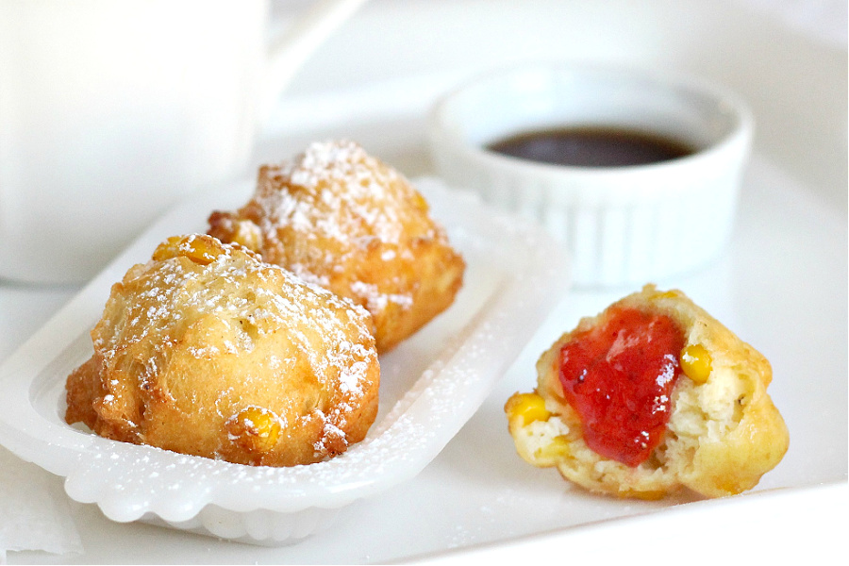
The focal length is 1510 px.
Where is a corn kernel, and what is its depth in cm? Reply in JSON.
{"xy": [189, 249], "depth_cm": 25.3}
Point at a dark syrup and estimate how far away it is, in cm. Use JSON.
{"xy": [592, 147], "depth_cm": 35.5}
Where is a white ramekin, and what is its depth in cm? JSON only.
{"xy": [602, 197], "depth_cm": 32.7}
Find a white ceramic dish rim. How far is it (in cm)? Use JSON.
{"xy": [598, 173], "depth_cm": 32.5}
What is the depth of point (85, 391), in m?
0.250
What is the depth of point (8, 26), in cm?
28.4
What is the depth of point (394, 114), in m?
0.419
